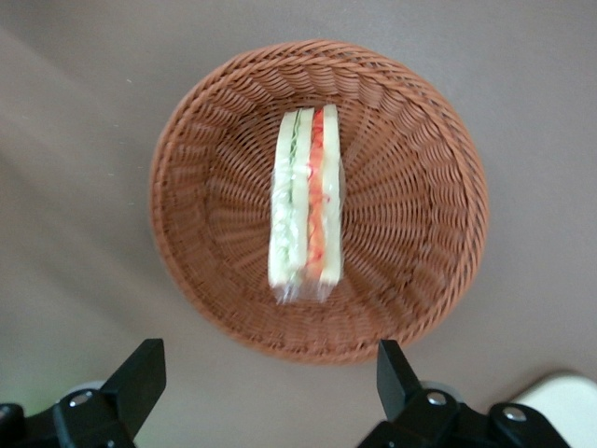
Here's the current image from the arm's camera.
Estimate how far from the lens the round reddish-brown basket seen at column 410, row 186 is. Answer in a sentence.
The round reddish-brown basket seen at column 410, row 186 is at a depth of 330 mm.
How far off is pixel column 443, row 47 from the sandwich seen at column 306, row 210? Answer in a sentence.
The sandwich seen at column 306, row 210 and pixel column 443, row 47 are 183 mm apart.
